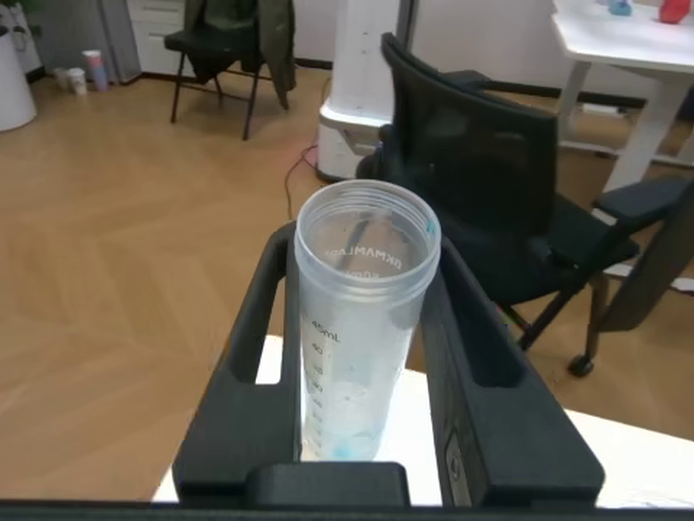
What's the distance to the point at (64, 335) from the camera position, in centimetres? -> 127
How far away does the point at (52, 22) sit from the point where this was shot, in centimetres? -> 242
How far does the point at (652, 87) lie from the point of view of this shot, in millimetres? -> 2742
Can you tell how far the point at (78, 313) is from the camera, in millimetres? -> 1333
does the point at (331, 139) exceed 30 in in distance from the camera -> yes
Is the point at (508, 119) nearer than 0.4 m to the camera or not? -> no
